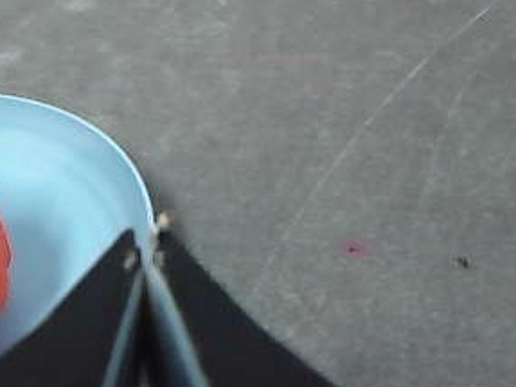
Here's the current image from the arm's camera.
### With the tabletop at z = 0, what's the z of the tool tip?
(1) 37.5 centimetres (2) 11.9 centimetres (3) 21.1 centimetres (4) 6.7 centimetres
2

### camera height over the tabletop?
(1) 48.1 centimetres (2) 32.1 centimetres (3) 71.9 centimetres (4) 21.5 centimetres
4

